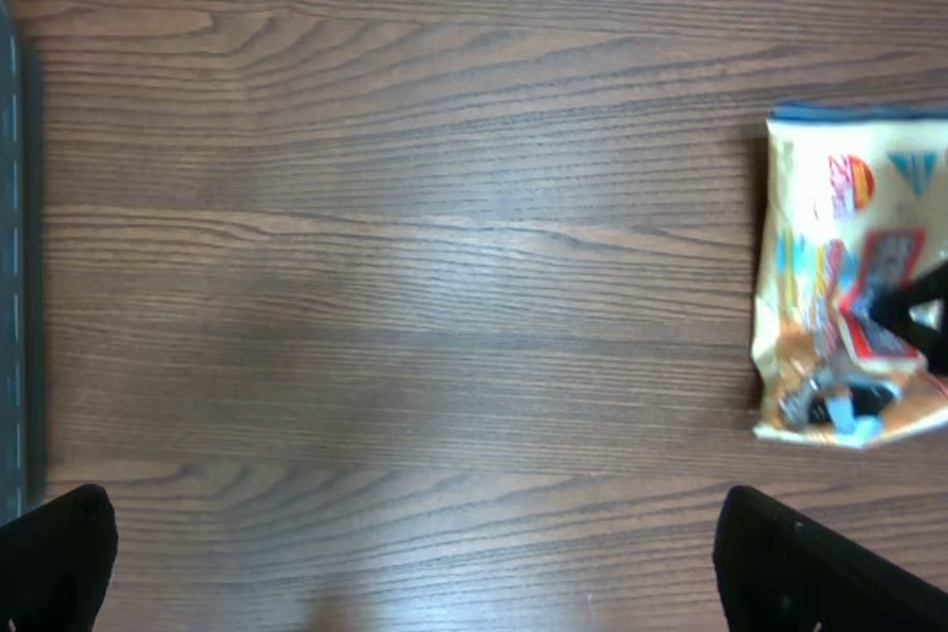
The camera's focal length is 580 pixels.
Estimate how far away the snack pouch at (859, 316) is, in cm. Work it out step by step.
Real span ≈ 21.4 cm
Edges: (859, 112), (859, 447)
Span in the image = 447 - 112 = 335 px
Distance = focal length · real span / span in the image = 580 · 21.4 / 335 = 37.1 cm
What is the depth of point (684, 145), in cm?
36.3
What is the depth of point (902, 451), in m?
0.38
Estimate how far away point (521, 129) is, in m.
0.36
